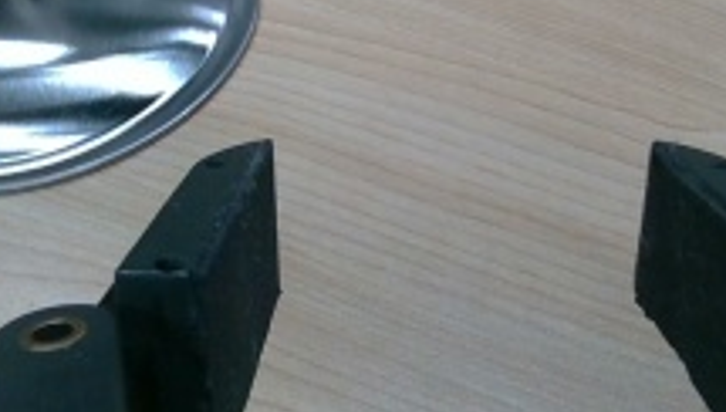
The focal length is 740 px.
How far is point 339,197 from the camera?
0.206m

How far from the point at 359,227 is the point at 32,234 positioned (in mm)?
90

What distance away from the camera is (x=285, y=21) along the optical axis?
248mm

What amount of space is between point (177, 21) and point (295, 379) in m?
0.128

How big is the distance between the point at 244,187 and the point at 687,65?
0.184 m

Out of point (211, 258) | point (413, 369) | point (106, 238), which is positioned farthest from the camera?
point (106, 238)

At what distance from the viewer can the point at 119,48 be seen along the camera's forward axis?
234mm

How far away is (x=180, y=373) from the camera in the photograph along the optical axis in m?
0.075

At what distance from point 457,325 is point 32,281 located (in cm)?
11.1

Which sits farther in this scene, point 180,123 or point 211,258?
point 180,123

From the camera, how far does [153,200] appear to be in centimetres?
20.9

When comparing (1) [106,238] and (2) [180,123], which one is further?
(2) [180,123]

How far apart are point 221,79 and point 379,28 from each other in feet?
0.181

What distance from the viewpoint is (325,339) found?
0.599 ft

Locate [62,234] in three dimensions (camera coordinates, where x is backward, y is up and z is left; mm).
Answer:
(-205, -7, 82)

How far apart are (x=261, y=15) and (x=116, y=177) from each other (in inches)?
3.02

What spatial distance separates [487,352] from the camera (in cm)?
17.8

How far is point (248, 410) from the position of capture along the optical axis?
174mm

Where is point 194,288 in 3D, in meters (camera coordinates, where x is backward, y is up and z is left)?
(-0.072, -0.008, 0.016)

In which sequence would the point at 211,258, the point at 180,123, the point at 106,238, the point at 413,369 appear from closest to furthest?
1. the point at 211,258
2. the point at 413,369
3. the point at 106,238
4. the point at 180,123

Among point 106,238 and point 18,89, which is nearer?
point 106,238

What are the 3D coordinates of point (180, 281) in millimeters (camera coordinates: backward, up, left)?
(-72, -7, 17)

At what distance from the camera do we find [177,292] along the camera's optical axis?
0.238 ft
